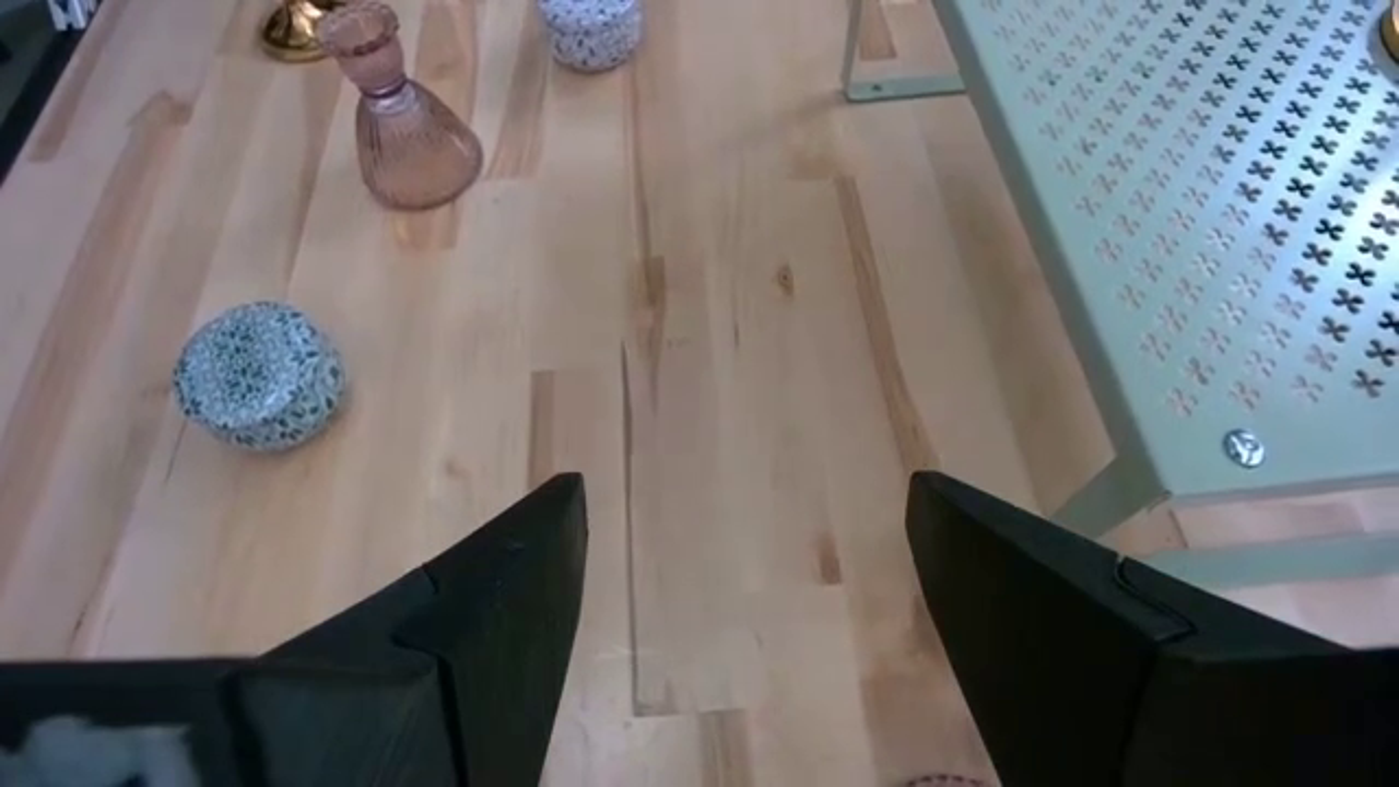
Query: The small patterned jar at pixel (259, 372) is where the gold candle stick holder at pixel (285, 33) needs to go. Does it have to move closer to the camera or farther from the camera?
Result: closer
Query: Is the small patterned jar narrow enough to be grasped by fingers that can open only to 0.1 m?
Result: yes
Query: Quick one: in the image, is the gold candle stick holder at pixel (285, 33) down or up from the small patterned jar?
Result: up
